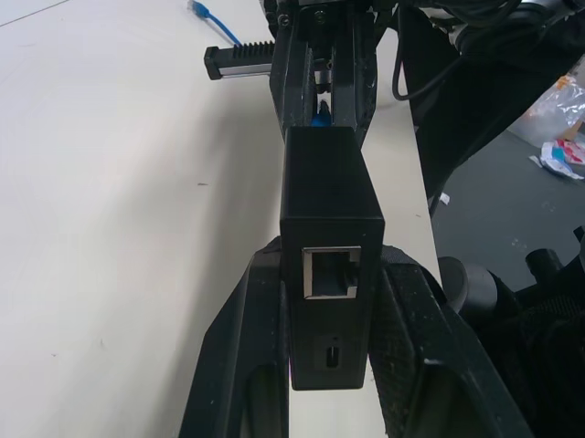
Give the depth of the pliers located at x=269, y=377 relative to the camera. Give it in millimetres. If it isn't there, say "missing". missing
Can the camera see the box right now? Yes.
